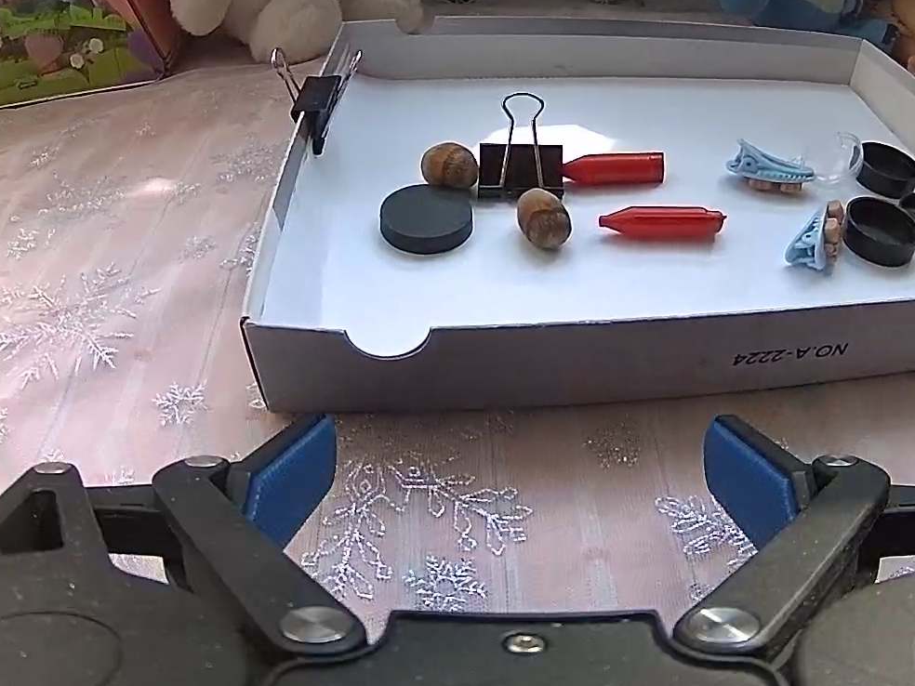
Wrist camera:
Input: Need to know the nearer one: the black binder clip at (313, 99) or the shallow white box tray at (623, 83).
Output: the black binder clip
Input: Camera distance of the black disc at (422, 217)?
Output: 0.243 m
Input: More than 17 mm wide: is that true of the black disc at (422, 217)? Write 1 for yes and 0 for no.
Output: 1
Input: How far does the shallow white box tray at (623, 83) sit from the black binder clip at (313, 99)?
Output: 0.172 m
